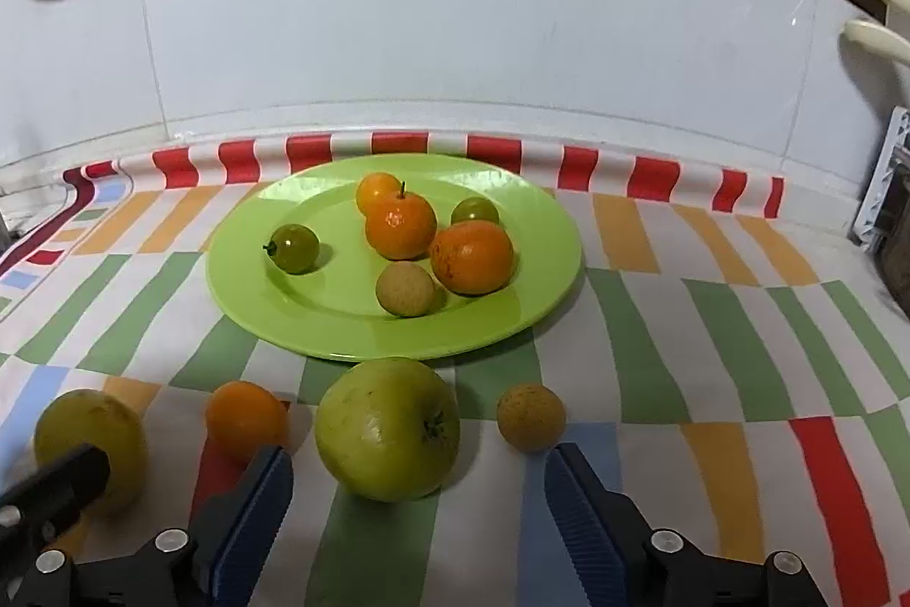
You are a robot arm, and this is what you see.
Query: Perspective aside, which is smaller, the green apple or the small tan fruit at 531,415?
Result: the small tan fruit
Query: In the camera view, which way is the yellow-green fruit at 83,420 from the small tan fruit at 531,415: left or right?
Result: left
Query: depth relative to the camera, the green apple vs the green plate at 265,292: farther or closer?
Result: closer
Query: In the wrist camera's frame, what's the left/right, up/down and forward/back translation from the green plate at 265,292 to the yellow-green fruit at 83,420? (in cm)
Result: 3.9 centimetres to the left, then 5.1 centimetres down, then 10.0 centimetres back
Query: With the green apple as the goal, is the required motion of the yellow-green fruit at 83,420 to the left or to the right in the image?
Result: right
